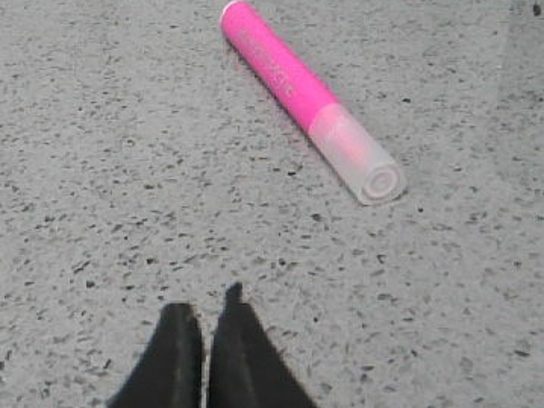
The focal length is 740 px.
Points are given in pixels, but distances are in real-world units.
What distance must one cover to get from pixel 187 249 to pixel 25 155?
0.079 metres

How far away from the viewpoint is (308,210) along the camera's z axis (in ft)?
0.725

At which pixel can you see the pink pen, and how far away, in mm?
[305, 97], 247 mm

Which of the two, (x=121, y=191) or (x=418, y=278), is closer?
(x=418, y=278)

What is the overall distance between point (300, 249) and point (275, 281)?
0.014 metres

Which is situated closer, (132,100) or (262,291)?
(262,291)

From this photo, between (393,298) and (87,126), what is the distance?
0.427 feet

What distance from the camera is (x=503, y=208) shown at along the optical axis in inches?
8.56

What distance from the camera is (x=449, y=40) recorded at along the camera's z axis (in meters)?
0.298

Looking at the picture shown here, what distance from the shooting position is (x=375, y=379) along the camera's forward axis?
17.4 centimetres

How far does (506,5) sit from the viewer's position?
0.318 m

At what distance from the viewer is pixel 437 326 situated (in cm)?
18.5

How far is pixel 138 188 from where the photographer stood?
0.762ft

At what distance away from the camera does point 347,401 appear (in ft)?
0.557

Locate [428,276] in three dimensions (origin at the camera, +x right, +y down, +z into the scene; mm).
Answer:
(40, 18, 198)

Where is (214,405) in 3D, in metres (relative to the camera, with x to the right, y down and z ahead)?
(-0.008, 0.026, 0.099)

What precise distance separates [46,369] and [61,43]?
18.2 centimetres
